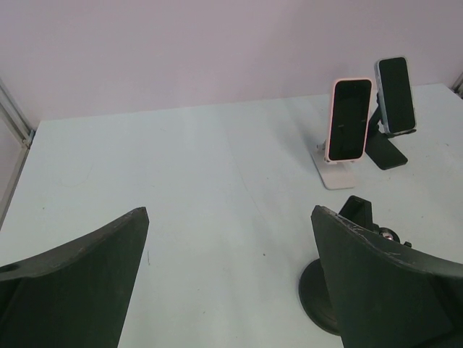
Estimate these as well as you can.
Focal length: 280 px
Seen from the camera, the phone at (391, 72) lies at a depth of 54.7 cm.
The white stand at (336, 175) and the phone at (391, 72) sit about 22.7 cm from each other.
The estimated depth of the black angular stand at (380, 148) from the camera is 62.4 cm.
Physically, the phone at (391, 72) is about 14.8 cm in length.
